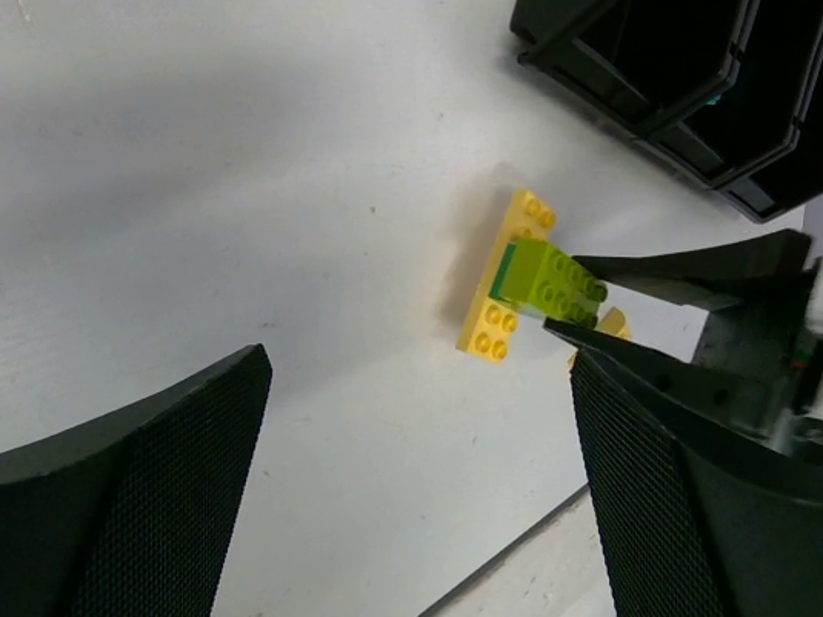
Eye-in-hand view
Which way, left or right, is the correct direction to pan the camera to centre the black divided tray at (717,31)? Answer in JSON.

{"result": "right"}

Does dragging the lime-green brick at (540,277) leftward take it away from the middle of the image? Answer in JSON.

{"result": "no"}

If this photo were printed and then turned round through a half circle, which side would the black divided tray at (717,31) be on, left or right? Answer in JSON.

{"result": "left"}

